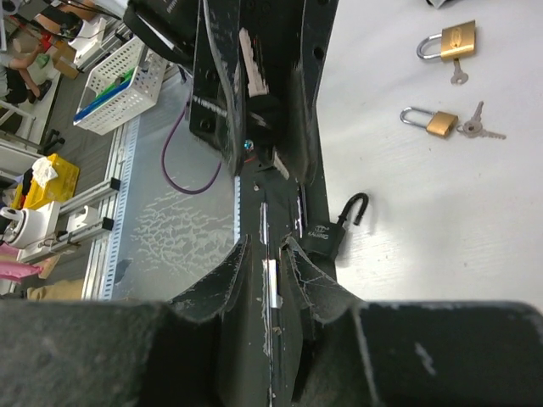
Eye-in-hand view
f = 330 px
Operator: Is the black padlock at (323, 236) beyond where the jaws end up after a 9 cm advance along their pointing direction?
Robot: Yes.
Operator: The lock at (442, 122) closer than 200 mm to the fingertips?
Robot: No.
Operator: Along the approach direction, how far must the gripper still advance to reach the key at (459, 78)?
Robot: Approx. 31.6 cm.
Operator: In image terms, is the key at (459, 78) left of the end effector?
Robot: No.
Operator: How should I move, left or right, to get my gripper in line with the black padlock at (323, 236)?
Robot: Hmm, right.
